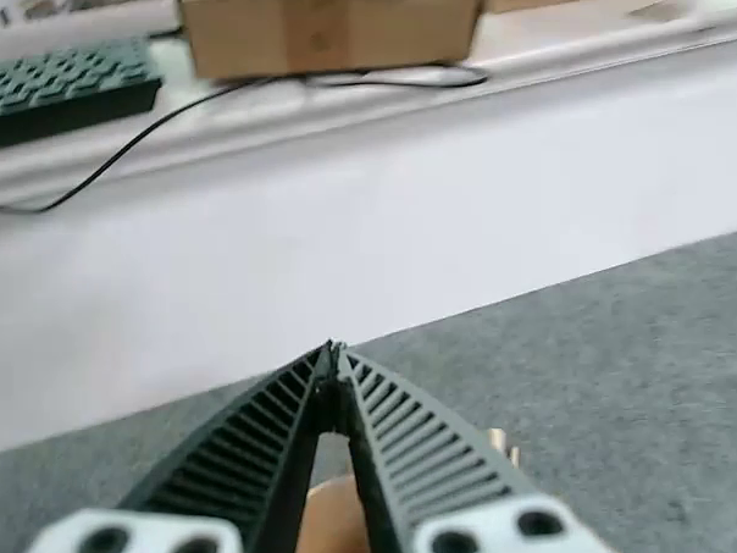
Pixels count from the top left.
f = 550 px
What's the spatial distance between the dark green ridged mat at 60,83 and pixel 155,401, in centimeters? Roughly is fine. 29 cm
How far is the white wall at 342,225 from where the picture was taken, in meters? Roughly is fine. 0.45 m
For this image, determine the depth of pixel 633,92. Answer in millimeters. 444 mm
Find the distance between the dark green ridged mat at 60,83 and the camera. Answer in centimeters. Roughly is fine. 34 cm
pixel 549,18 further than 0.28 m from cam yes
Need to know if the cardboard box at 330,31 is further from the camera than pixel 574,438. no
